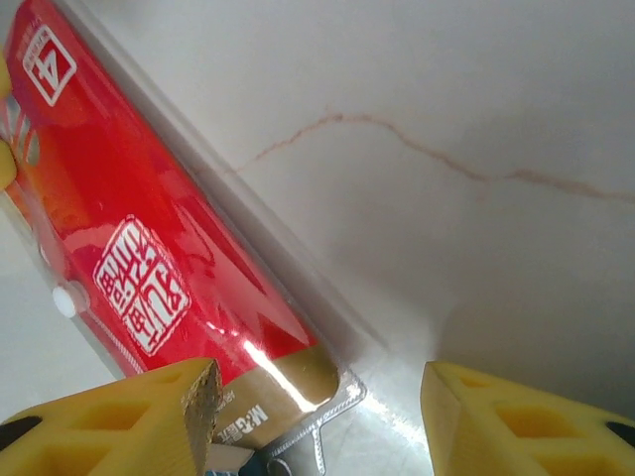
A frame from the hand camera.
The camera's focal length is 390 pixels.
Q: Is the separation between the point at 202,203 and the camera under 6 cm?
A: No
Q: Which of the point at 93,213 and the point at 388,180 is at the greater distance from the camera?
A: point at 93,213
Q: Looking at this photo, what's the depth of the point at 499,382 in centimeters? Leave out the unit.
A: 7.7
